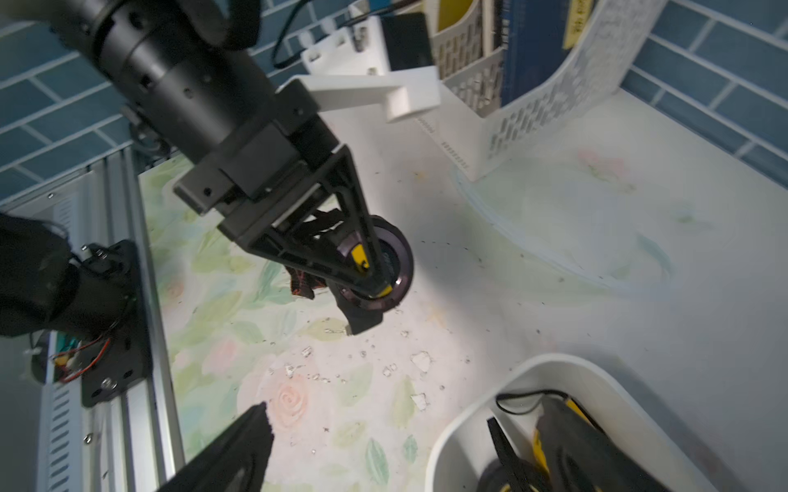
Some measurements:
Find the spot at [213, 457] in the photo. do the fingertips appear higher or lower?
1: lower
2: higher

2

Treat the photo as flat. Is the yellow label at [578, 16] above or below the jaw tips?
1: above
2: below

1

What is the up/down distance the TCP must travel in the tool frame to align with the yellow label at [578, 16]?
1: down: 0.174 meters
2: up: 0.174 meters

2

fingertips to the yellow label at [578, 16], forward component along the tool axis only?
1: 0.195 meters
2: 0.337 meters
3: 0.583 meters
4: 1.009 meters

2

